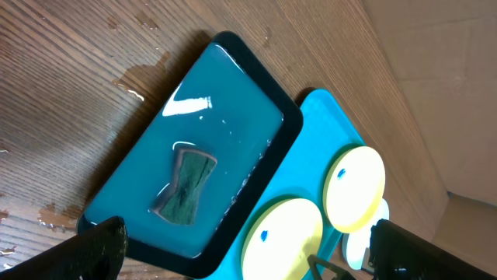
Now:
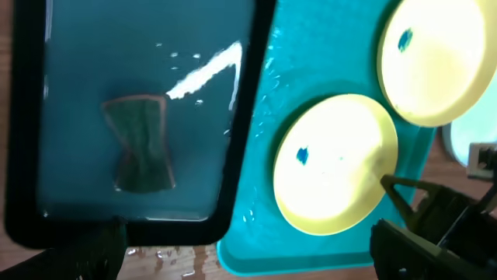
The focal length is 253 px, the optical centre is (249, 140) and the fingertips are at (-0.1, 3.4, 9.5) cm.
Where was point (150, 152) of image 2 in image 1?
[193, 194]
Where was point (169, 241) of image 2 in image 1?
[164, 265]
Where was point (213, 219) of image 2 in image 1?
[199, 260]
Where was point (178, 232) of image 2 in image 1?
[170, 260]
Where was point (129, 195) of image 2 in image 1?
[154, 219]
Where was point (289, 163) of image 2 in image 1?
[256, 238]
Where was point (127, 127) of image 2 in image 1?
[191, 171]
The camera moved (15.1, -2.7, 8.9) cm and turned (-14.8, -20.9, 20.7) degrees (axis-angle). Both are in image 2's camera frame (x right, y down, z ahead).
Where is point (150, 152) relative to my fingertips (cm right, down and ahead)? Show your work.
In image 1: (193, 194)
Lens distortion: small
Without the rotation = (193, 194) rotated by (14.8, 20.9, -20.7) degrees = (296, 128)
Shift in x = 296 − 150 = 146 px
Pixels from centre = 296 − 249 = 47 px
Depth = (focal length × move right − pixels from centre × move ahead) / shift = (253 × 15.1 − 47 × 8.9) / 146 = (3820.3 − 418.3) / 146 = 3402 / 146 = 23.3 cm
Right of the camera = (x − centre x) × depth / focal length = (150 − 249) × 23.3 / 253 = -9.1 cm
Down from the camera = (y − centre y) × depth / focal length = (152 − 140) × 23.3 / 253 = 1.1 cm
From the fingertips = (right, down, depth) − fingertips = (-9.1, 1.1, 23.3) − (-0.1, 3.4, 9.5) = (-9.0, -2.3, 13.8) cm
Would the fingertips close on that exact spot? no
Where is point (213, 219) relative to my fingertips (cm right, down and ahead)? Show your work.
In image 1: (199, 260)
Lens distortion: small
Without the rotation = (199, 260) rotated by (14.8, 20.9, -20.7) degrees = (323, 182)
Shift in x = 323 − 213 = 110 px
Pixels from centre = 323 − 249 = 74 px
Depth = (focal length × move right − pixels from centre × move ahead) / shift = (253 × 15.1 − 74 × 8.9) / 110 = (3820.3 − 658.6) / 110 = 3161.7 / 110 = 28.7 cm
Right of the camera = (x − centre x) × depth / focal length = (213 − 249) × 28.7 / 253 = -4.1 cm
Down from the camera = (y − centre y) × depth / focal length = (219 − 140) × 28.7 / 253 = 9.0 cm
From the fingertips = (right, down, depth) − fingertips = (-4.1, 9.0, 28.7) − (-0.1, 3.4, 9.5) = (-4.0, 5.6, 19.2) cm
Would the fingertips close on that exact spot? no
